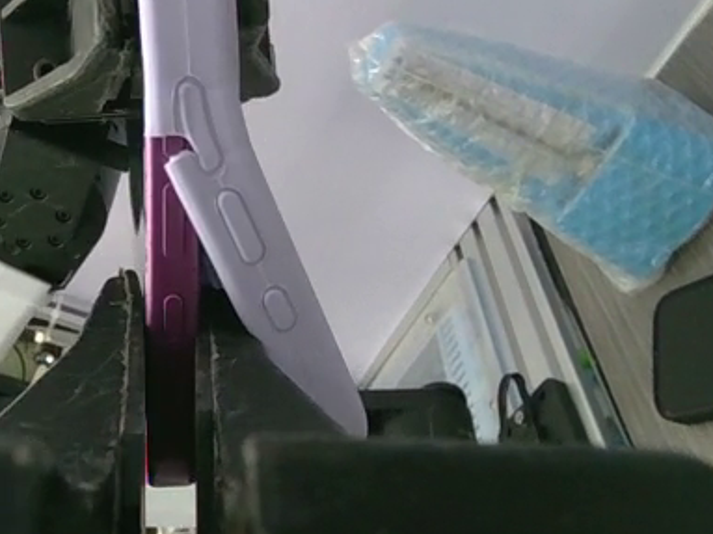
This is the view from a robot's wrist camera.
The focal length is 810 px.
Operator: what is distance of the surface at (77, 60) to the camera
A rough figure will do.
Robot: 5 inches.
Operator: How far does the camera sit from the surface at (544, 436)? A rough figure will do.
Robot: 22 inches.
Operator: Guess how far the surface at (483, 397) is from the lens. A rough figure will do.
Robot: 26 inches.
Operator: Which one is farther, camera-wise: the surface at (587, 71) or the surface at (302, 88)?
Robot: The surface at (302, 88).
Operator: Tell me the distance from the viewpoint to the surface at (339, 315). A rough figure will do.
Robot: 33 inches.
